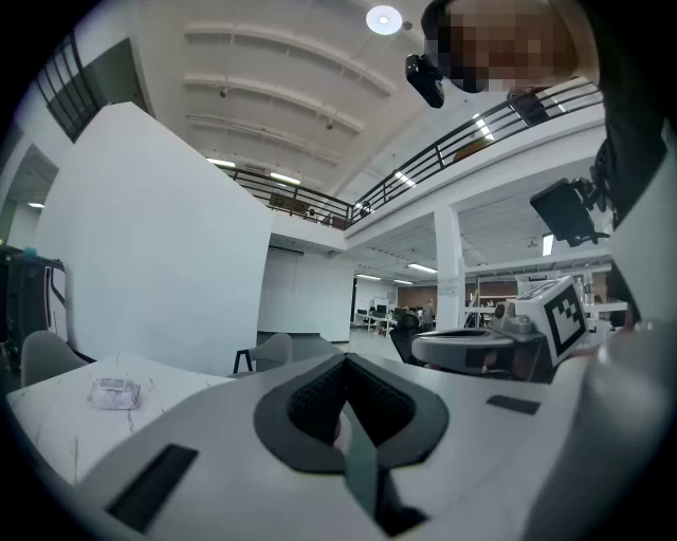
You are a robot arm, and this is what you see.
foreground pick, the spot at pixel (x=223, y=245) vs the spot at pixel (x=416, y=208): the spot at pixel (x=223, y=245)
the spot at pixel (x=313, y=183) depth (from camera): 5.43 meters
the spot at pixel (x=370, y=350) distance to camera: 3.69 meters
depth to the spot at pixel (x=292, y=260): 3.99 meters
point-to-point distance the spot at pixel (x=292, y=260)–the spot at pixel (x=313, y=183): 3.35 meters
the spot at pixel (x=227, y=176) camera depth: 1.34 meters
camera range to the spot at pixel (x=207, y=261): 1.20 meters
